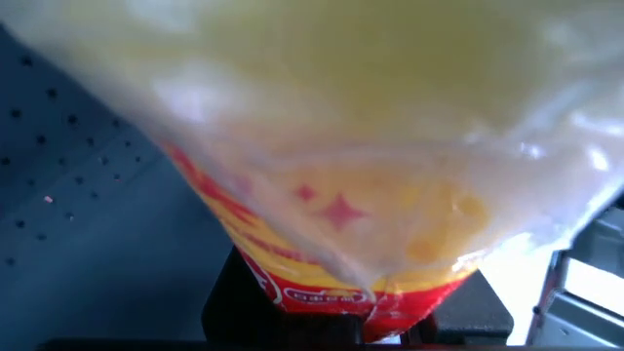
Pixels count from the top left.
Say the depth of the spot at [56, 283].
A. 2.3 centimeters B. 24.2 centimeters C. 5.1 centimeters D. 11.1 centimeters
B

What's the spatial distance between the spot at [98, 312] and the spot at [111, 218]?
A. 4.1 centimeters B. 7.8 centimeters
B

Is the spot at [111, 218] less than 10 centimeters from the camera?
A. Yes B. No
B

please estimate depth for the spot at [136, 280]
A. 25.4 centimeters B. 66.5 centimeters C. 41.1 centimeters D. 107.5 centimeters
A

